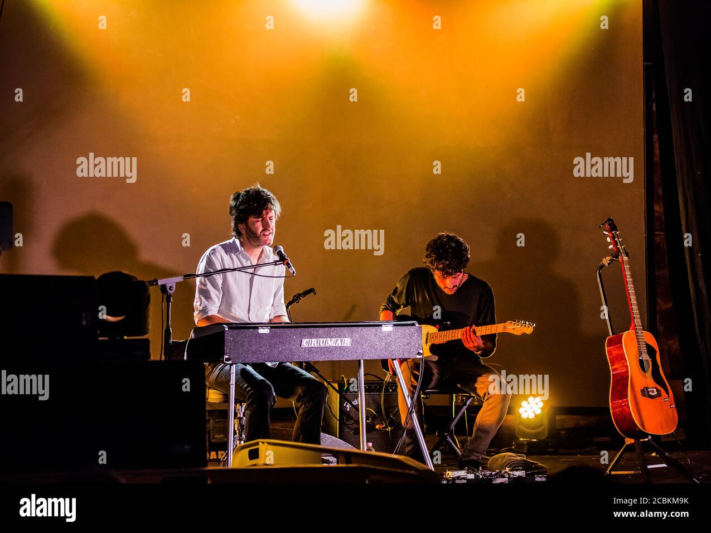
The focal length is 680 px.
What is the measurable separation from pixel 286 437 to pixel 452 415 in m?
1.24

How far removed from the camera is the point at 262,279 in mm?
4163

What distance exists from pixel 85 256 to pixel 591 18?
4656 mm

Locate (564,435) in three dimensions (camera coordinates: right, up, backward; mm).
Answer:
(1612, -1304, -5261)

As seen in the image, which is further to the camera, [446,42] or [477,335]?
[446,42]

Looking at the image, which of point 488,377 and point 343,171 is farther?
point 343,171

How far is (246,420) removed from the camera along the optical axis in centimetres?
385

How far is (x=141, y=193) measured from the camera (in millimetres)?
5360

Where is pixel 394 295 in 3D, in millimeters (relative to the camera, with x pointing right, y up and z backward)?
(285, -210, -4969)

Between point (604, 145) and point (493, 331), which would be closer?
point (493, 331)

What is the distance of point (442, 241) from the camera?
476 centimetres

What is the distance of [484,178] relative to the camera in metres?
5.71

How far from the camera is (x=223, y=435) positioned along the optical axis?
4885mm

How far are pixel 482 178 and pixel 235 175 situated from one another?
2.05m

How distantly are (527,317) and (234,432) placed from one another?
8.94 ft

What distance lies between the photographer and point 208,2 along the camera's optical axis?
5505 mm

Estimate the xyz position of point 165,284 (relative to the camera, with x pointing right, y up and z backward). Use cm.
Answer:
(-105, -10, -374)

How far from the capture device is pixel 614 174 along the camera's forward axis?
19.0 feet

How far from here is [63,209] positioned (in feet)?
17.4

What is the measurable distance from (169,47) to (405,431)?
3573mm

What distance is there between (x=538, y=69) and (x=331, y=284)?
8.36ft
